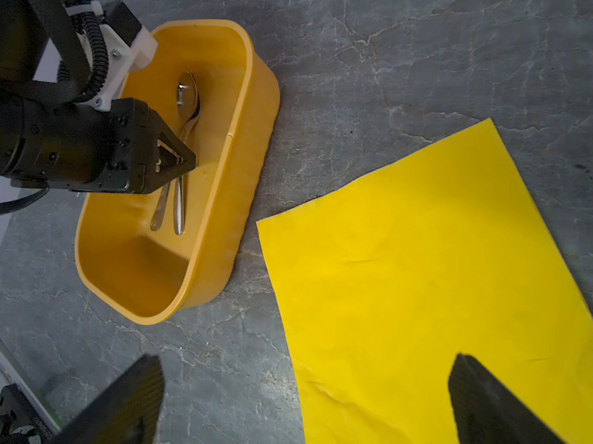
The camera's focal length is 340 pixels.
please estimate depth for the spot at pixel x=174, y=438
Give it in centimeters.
Roughly 33.5 cm.
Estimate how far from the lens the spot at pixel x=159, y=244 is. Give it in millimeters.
374 mm, roughly.
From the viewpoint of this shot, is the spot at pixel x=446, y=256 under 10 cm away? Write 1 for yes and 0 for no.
0
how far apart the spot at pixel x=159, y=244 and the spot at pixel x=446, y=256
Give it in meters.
I'd say 0.287 m.
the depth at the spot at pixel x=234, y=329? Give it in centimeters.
Roughly 31.5 cm from the viewpoint.
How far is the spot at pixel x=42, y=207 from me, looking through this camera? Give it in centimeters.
That's 51.1 cm.
